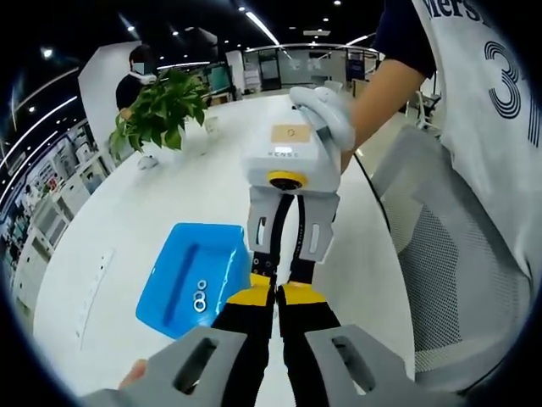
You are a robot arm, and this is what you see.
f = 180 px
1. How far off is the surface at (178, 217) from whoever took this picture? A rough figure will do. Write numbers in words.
Thirty-five centimetres
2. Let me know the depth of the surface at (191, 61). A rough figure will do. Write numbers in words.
Three hundred seventy-four centimetres
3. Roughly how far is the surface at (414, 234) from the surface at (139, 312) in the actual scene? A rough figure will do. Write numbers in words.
Forty-six centimetres
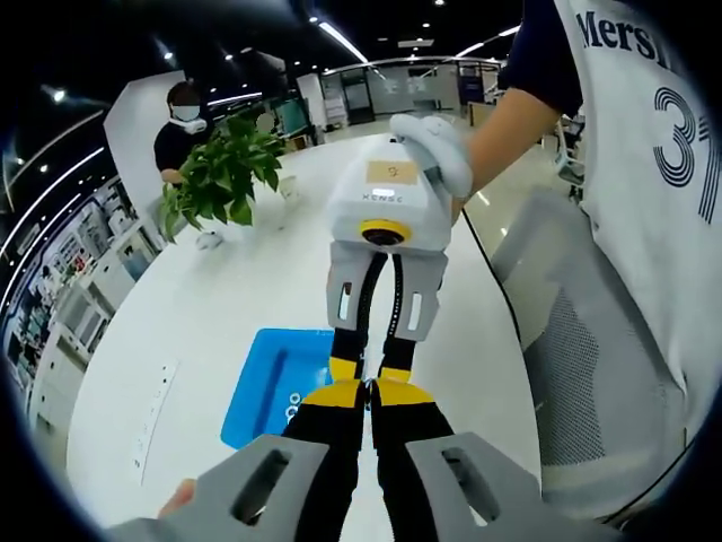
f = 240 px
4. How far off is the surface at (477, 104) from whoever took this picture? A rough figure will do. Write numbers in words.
Three hundred sixty-nine centimetres
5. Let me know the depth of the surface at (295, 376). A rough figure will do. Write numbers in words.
Twenty-nine centimetres
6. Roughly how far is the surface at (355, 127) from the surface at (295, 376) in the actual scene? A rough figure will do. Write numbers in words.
Six hundred seventy-six centimetres
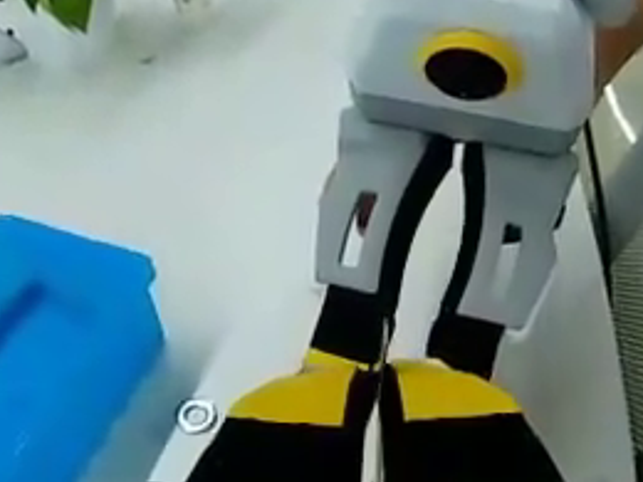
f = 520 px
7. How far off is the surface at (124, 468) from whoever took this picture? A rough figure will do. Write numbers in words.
Twenty-one centimetres
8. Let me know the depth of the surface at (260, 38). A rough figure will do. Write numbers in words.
Sixty-five centimetres
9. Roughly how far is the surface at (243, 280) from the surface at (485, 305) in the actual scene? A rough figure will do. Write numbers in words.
Eighteen centimetres
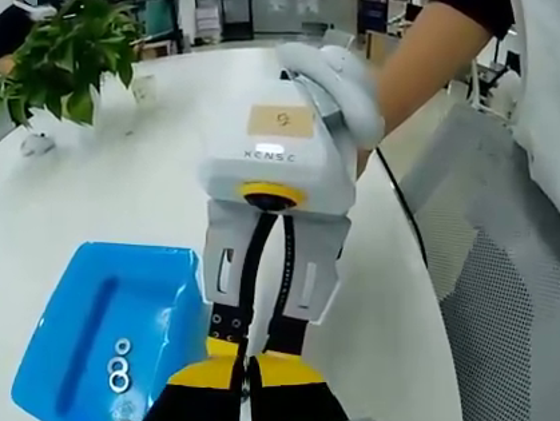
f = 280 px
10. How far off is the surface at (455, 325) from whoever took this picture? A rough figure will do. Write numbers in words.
Twenty-eight centimetres
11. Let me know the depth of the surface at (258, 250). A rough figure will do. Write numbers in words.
Seventeen centimetres
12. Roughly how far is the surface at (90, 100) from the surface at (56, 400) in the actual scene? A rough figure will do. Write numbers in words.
Forty-nine centimetres
